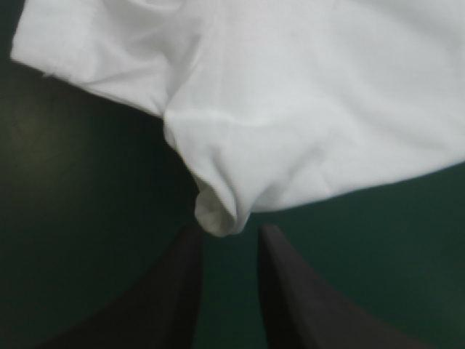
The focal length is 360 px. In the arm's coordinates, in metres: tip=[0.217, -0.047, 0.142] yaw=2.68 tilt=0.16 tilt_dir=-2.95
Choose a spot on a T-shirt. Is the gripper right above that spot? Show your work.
T-shirt: pixel (217, 211)
Going straight down, the gripper lands at: (219, 200)
Offset right in the picture ≈ -0.001 m
Offset up in the picture ≈ -0.008 m
Picture right, in the arm's axes = (cos(yaw), sin(yaw)) = (cos(2.68), sin(2.68)) = (-0.895, 0.445)
Picture up, in the arm's axes = (-sin(yaw), cos(yaw)) = (-0.445, -0.895)
Move = offset right · picture right + offset up · picture up = -0.001 · (-0.895, 0.445) + (-0.008) · (-0.445, -0.895) = (0.004, 0.007) m
Target = tip + move = (0.217, -0.047) + (0.004, 0.007) = (0.221, -0.040) m
Length of the move = √(0.004² + 0.007²) = 0.008 m
Lined up (within 0.02 m)? 0.008 < 0.02, so yes
